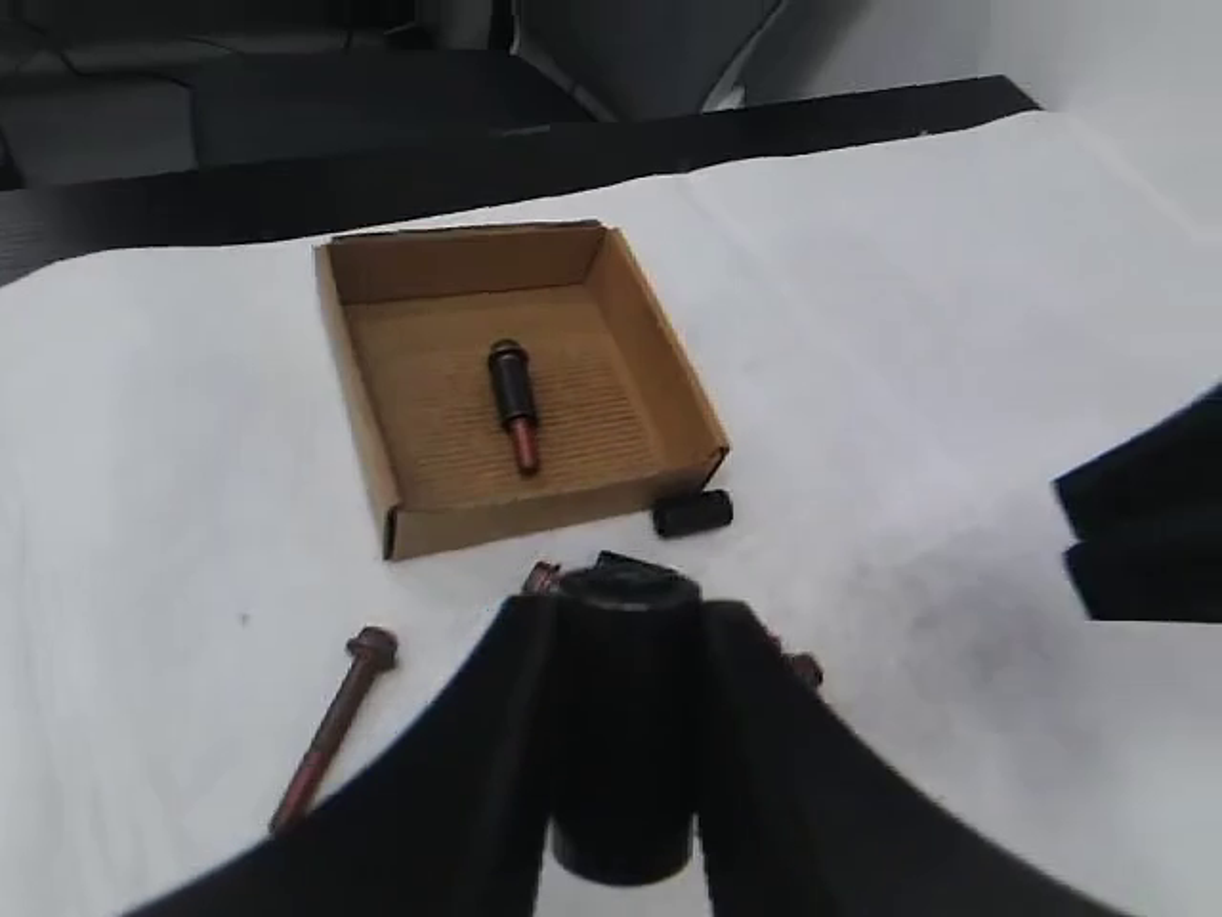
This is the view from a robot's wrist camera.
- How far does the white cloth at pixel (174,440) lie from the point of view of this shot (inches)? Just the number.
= 15.8
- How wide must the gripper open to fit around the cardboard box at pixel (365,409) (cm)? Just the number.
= 16.0
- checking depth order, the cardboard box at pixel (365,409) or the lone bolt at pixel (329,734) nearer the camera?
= lone bolt
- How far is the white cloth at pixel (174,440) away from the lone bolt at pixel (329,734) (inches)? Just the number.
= 5.9
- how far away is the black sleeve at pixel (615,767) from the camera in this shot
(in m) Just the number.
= 0.103
